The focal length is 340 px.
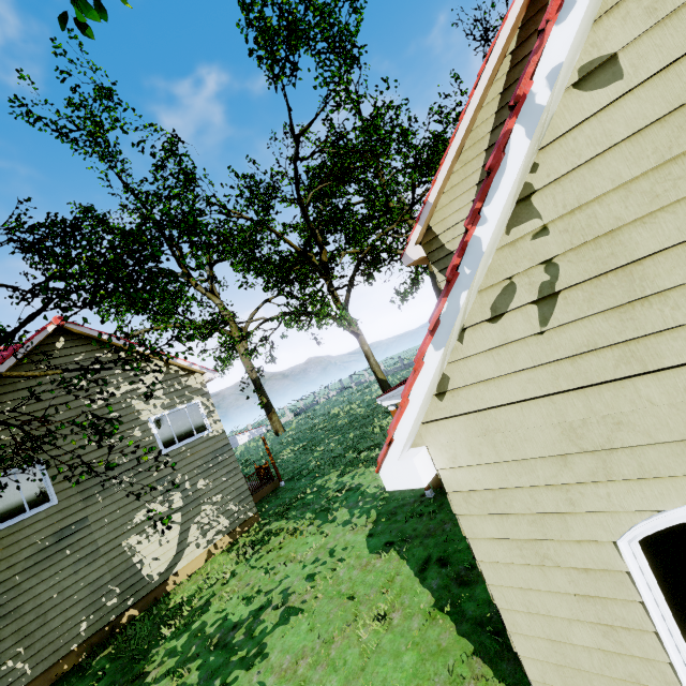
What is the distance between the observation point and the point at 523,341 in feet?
9.30

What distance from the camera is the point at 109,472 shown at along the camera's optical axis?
1105cm

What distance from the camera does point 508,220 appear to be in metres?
2.71

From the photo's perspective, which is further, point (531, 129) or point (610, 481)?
point (610, 481)

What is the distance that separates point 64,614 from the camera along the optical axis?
931cm

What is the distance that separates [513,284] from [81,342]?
44.8ft

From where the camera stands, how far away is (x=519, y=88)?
2234 millimetres

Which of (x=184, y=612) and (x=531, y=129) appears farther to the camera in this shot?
(x=184, y=612)

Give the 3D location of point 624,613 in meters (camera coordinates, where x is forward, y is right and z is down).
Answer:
(2.80, 2.30, 2.21)

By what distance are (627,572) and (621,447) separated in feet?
3.51

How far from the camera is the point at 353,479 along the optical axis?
46.0ft

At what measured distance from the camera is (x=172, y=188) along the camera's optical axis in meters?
18.8

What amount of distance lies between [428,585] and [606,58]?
7.78 m

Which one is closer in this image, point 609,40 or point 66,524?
point 609,40

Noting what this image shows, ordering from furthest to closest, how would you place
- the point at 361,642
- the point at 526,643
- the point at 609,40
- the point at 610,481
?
the point at 361,642, the point at 526,643, the point at 610,481, the point at 609,40

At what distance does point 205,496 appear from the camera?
504 inches

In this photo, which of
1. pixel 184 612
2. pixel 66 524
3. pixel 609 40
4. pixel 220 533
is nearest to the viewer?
pixel 609 40

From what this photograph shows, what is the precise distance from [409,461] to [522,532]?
3.83 ft

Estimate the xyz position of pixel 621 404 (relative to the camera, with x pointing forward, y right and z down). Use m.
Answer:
(2.52, 2.04, 0.45)

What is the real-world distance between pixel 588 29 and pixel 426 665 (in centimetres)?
729

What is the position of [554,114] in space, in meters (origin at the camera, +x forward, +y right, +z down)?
(2.40, 1.48, -1.60)

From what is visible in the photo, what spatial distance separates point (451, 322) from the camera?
2852 mm

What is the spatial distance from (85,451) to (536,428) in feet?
42.1
